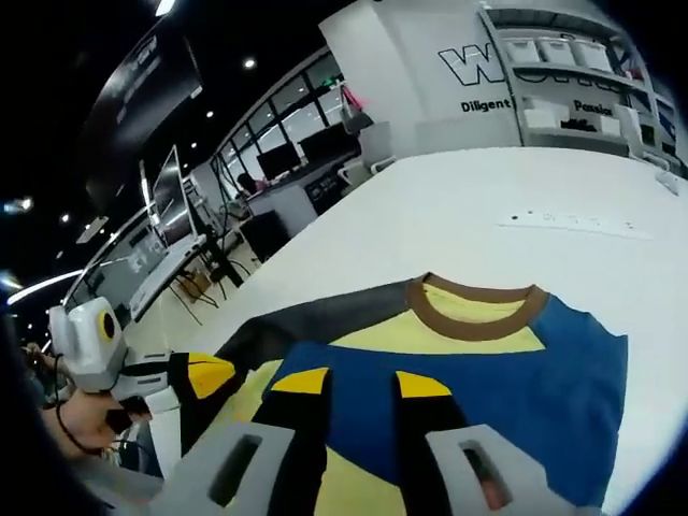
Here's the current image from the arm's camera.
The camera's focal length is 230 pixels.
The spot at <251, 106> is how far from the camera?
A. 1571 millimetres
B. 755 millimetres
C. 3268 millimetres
C
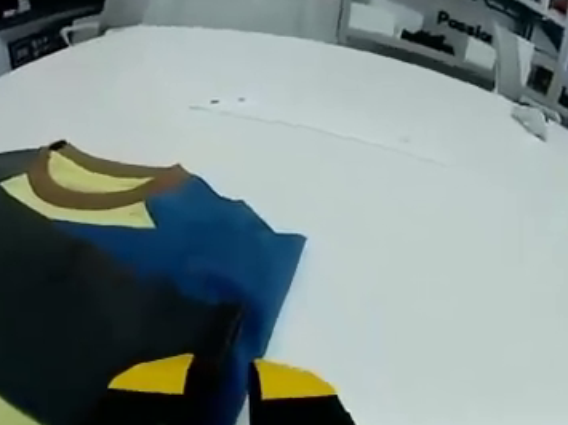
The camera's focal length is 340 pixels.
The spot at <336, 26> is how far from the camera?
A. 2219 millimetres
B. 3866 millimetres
A
